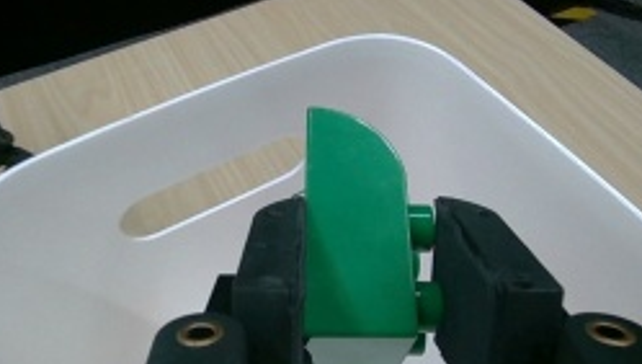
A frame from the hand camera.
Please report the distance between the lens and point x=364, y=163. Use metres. Close to 0.118 m.
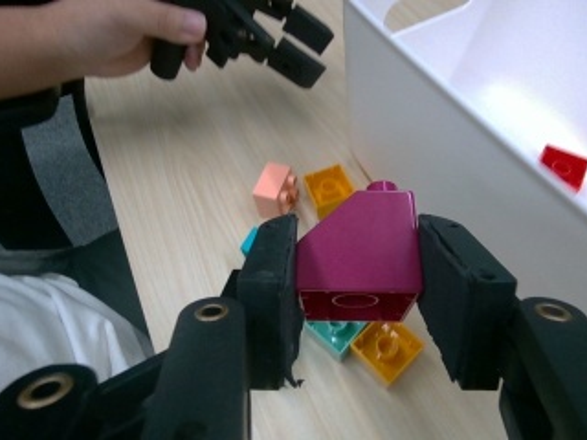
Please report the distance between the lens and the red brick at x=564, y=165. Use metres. Close to 0.281 m.
